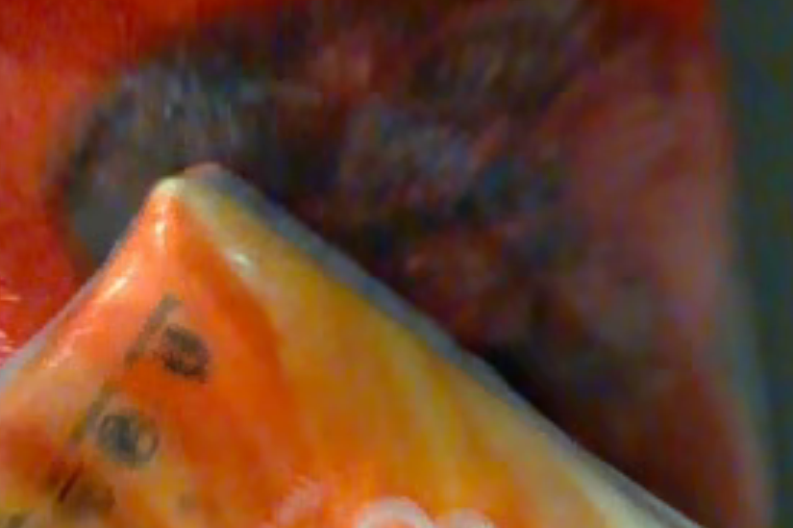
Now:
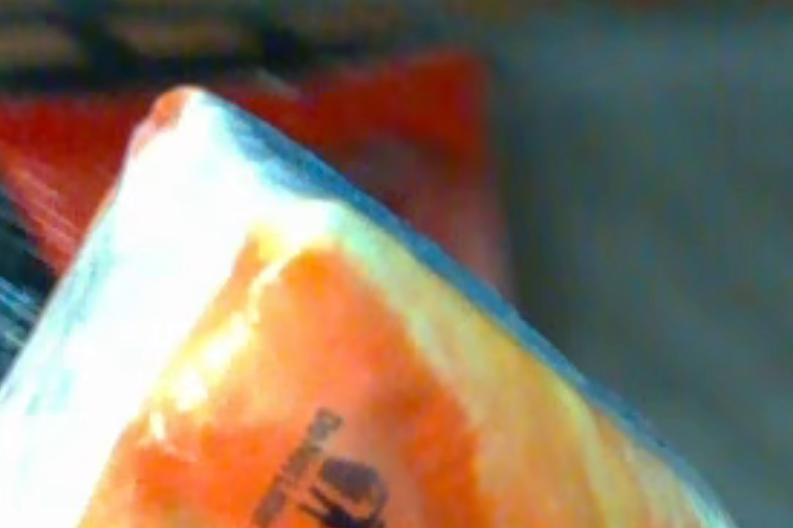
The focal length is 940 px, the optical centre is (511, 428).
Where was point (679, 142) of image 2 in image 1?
out of view
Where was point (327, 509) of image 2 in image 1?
moved
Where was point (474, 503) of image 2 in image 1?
moved
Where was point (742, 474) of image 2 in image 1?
out of view
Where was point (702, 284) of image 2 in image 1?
out of view
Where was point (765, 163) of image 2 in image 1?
out of view
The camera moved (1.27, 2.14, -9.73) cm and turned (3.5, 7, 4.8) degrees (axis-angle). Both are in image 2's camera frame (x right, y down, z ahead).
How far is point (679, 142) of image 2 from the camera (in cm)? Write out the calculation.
Same point in image 1: out of view, so can't triangulate
Depth ≈ 25.0 cm
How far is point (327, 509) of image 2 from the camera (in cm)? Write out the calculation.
Same point in image 1: it moved, so can't triangulate
Depth ≈ 6.8 cm
